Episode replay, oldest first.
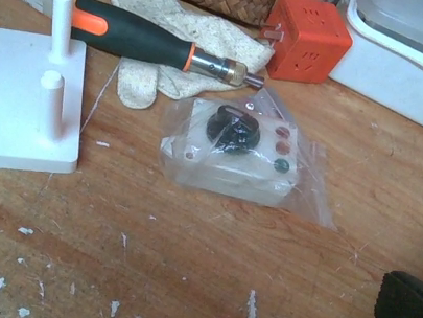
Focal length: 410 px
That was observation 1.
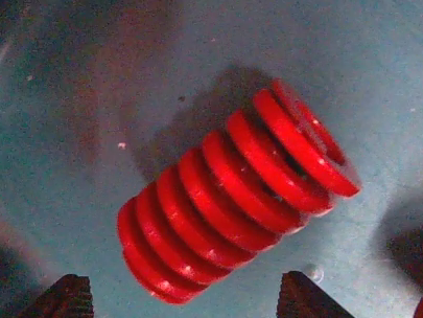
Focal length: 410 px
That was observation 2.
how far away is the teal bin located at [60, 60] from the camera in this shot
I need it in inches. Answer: 4.5
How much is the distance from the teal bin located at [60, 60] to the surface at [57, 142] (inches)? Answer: 1.0
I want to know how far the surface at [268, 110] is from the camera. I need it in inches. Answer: 3.2
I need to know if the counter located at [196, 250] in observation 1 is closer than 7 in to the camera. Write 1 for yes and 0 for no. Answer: 0
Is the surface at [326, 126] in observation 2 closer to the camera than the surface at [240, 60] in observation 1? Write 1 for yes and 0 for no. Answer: 1
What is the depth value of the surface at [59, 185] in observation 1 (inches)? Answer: 10.7
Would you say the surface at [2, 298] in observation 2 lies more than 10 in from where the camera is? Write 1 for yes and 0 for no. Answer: 0
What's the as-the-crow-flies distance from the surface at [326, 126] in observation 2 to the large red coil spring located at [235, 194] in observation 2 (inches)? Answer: 1.3
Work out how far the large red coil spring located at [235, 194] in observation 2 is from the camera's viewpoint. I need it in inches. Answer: 3.2
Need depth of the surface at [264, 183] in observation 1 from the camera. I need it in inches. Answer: 11.3
